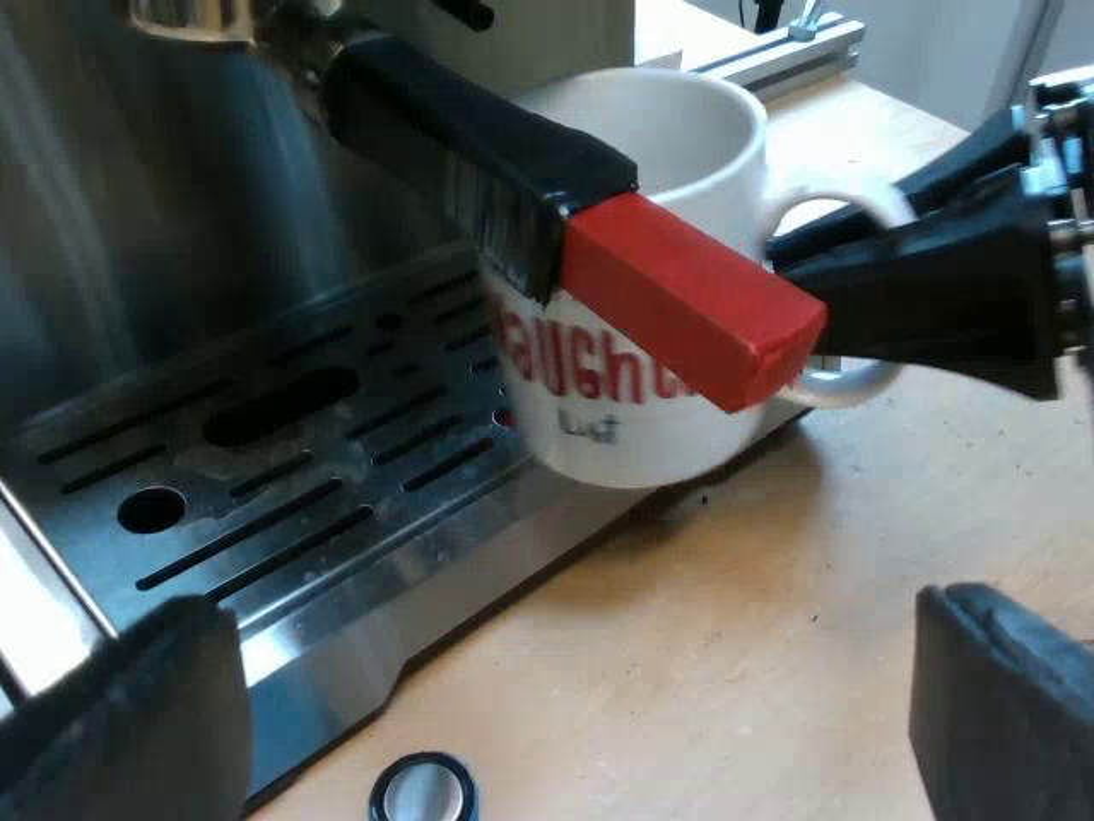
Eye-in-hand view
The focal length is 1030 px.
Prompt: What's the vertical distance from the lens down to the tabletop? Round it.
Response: ~29 centimetres

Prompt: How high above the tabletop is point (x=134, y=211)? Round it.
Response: ~12 centimetres

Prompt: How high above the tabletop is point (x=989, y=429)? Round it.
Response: ~0 centimetres

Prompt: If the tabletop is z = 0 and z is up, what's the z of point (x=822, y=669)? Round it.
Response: ~0 centimetres

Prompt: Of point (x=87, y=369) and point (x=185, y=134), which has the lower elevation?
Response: point (x=87, y=369)

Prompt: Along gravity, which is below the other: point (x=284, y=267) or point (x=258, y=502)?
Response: point (x=258, y=502)

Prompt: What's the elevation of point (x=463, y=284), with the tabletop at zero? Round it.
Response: ~6 centimetres

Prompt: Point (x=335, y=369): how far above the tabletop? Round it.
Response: ~6 centimetres

